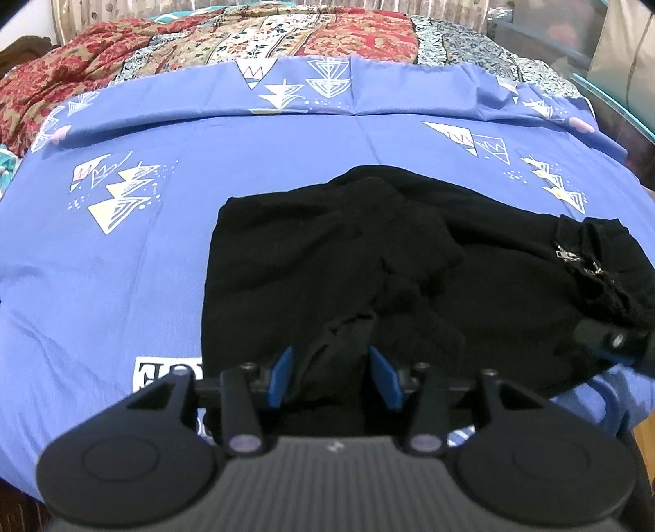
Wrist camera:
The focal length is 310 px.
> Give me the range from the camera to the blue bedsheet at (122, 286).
8.5 inches
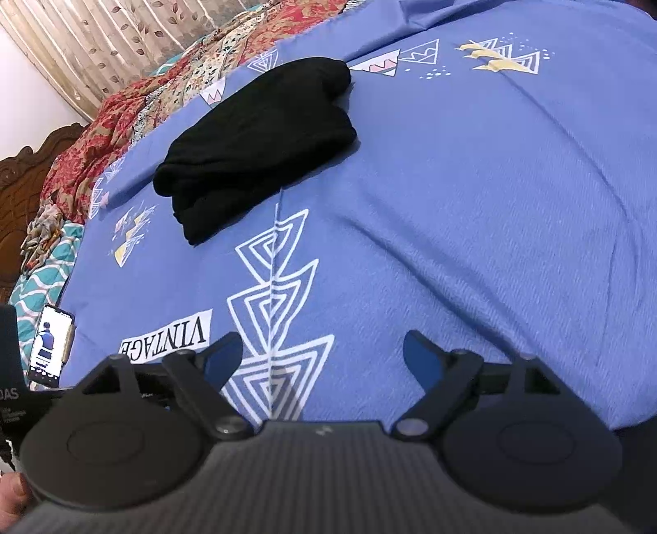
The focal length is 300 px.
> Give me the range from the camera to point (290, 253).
9.0 inches
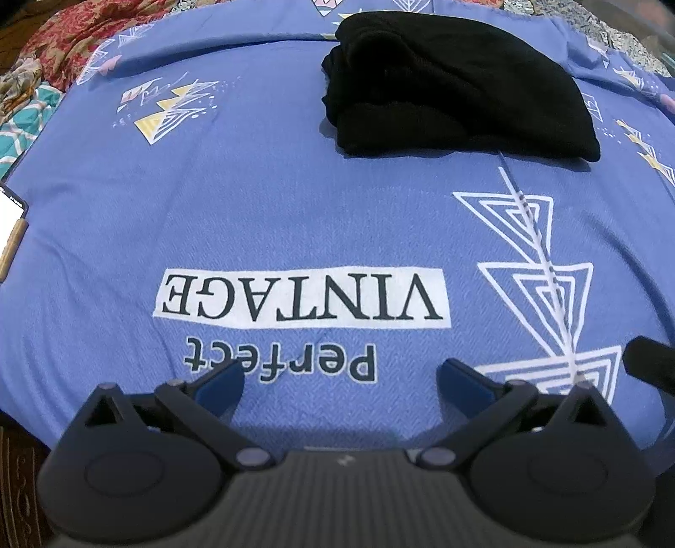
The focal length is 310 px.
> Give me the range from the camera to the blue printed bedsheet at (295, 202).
7.6 inches
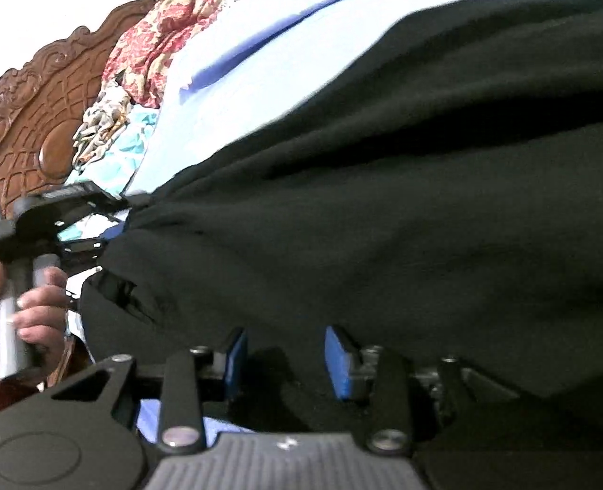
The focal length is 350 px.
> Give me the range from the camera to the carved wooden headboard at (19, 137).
32.6 inches
